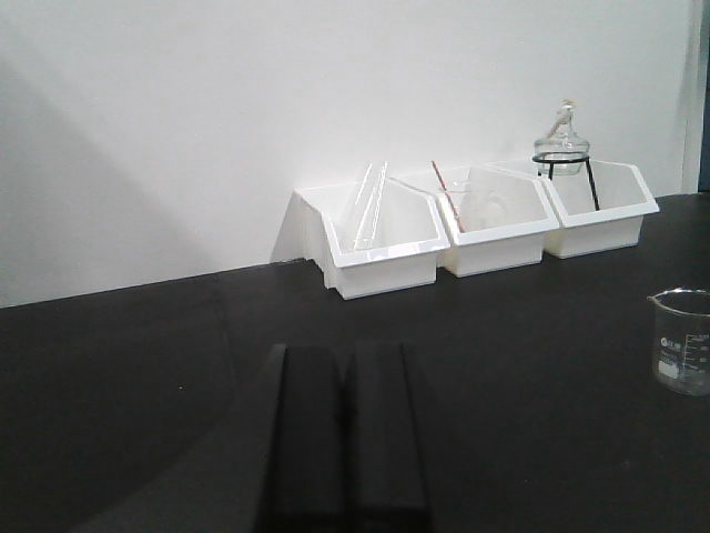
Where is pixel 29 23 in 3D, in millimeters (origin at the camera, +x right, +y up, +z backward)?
(-400, 279, -703)

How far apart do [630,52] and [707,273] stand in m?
0.46

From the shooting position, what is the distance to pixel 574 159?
793 mm

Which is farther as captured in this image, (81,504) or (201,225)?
(201,225)

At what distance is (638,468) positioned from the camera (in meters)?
0.37

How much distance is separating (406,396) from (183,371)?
0.50 metres

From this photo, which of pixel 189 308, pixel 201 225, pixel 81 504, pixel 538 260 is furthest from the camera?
pixel 201 225

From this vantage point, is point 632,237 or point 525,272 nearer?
point 525,272

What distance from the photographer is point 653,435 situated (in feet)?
1.31

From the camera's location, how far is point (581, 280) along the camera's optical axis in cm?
68.9

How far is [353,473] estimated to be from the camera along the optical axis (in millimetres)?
79

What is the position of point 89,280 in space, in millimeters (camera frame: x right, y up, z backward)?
(-368, -55, -800)

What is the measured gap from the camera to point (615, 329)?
0.56m

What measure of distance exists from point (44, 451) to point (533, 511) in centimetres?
37.2

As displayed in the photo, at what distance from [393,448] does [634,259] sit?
0.77 meters

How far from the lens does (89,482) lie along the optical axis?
1.323ft

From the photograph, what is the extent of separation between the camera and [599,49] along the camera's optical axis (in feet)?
3.07

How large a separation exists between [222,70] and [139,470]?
0.55 metres

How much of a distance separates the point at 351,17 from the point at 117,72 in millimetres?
339

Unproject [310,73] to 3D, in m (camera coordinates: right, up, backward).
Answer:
(-0.048, 0.250, -0.814)

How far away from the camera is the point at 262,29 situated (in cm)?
78.0

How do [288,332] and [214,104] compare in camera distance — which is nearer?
[288,332]

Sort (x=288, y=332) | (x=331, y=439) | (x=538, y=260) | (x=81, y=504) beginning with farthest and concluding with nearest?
(x=538, y=260)
(x=288, y=332)
(x=81, y=504)
(x=331, y=439)
